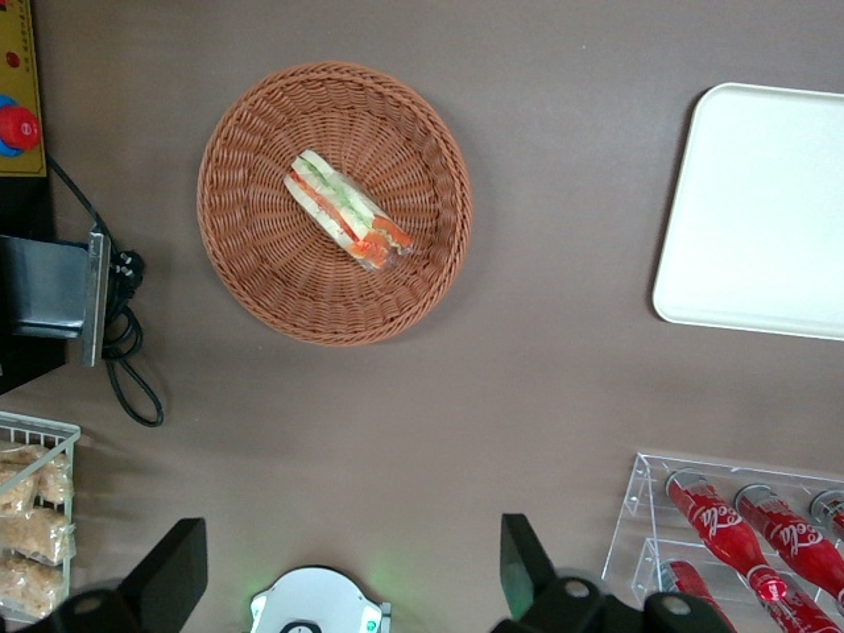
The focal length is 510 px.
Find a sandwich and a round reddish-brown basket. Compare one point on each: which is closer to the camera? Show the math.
Sandwich: pixel (347, 212), depth ≈ 48.6 cm
Round reddish-brown basket: pixel (264, 272), depth ≈ 59.8 cm
Compare the depths: 48.6 < 59.8
Answer: sandwich
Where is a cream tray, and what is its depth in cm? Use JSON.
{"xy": [765, 212], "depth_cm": 57.9}
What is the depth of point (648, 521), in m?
0.689
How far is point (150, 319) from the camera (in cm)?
63.9
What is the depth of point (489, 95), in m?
0.560
